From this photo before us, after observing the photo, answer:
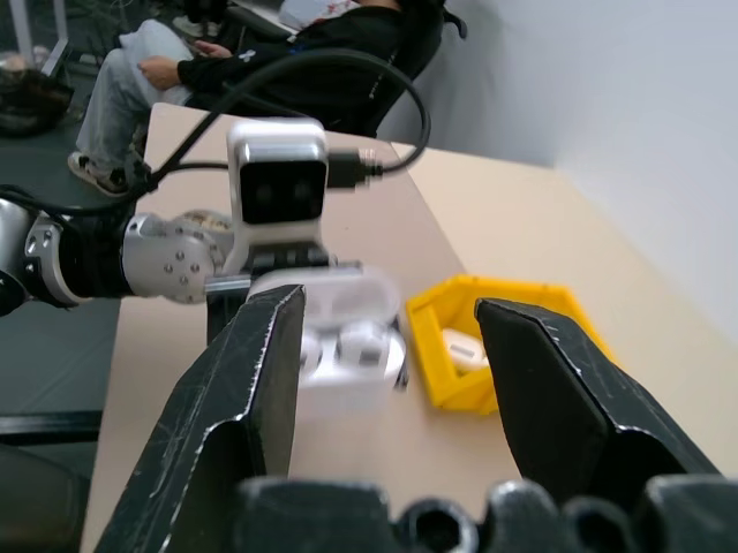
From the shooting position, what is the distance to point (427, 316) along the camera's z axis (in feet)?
1.416

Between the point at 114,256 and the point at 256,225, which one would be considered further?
the point at 114,256

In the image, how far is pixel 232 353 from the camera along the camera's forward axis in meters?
0.067

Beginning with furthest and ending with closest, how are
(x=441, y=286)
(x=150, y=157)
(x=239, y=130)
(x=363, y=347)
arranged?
(x=150, y=157) > (x=441, y=286) > (x=239, y=130) > (x=363, y=347)

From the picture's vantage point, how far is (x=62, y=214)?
0.291 metres

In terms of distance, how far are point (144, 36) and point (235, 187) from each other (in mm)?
1296

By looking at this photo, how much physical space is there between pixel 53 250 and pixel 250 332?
28.6 centimetres

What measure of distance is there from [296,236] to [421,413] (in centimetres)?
21.7

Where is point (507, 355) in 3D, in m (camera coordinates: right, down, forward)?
(0.028, 0.016, 0.087)

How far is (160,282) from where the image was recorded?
30.5cm

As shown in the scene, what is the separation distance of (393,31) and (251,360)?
110.0cm

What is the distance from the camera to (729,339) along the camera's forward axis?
2.077 feet

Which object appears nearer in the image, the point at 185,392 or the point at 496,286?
the point at 185,392

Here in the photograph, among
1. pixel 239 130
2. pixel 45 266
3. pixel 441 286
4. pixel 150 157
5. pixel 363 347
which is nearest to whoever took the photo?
pixel 363 347

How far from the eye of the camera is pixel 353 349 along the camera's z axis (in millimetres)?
164

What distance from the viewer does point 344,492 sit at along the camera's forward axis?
5.3 cm

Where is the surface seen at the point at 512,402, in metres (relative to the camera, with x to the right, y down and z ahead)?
(0.028, 0.024, 0.085)

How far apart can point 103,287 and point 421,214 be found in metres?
0.438

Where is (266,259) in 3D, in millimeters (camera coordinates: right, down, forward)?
(-46, -7, 217)

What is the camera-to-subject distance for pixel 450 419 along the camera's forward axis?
0.388 metres

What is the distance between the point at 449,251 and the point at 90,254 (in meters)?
0.415

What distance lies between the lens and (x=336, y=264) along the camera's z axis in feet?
0.744

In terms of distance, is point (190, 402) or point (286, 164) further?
point (286, 164)
